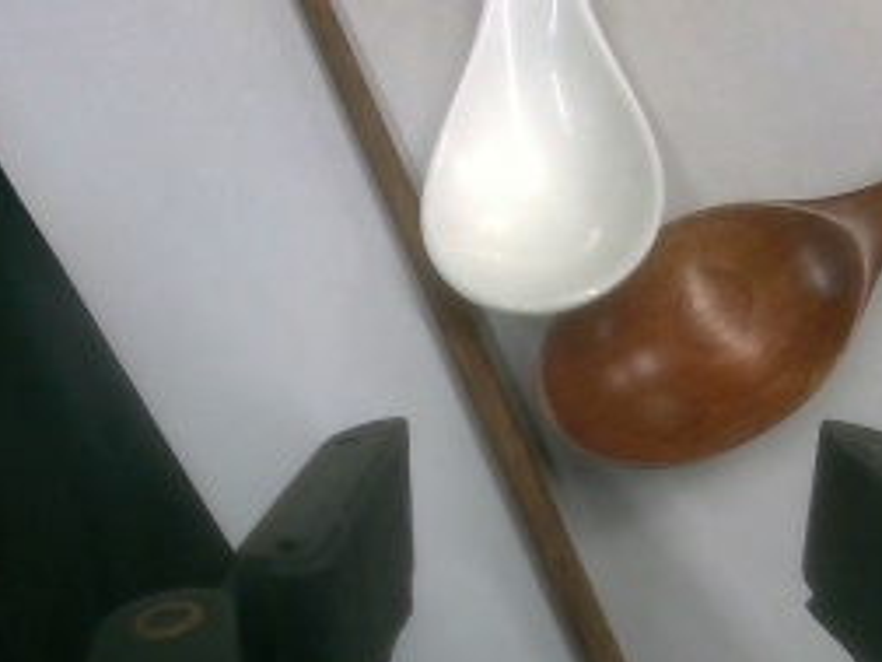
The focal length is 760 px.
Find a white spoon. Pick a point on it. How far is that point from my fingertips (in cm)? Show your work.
Where the fingertips would meet: pixel (601, 479), depth ~ 11.2 cm
White spoon: pixel (540, 215), depth ~ 13.2 cm
Forward = object depth - fingertip depth = 13.2 - 11.2 = 2.0 cm
Right of the fingertips ~ -0.9 cm
Down from the fingertips ~ -4.4 cm
Distance = sqrt(forward**2 + right**2 + down**2) = sqrt(2.0**2 + (-0.9)**2 + (-4.4)**2) = 4.9 cm
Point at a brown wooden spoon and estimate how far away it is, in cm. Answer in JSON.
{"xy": [680, 366], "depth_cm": 12.5}
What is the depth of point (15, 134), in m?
0.146
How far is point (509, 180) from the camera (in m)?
0.136
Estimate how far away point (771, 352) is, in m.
0.129
